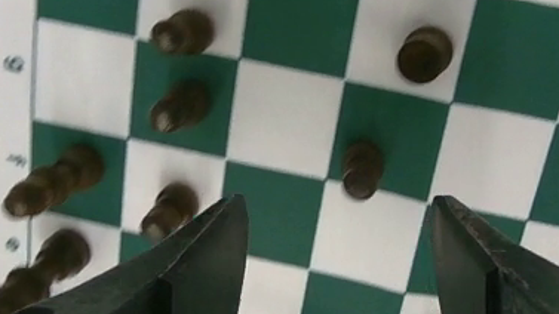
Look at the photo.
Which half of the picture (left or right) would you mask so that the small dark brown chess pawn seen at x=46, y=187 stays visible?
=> right
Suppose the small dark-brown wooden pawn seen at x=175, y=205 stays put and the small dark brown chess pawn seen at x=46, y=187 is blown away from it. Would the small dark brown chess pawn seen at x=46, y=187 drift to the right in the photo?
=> no
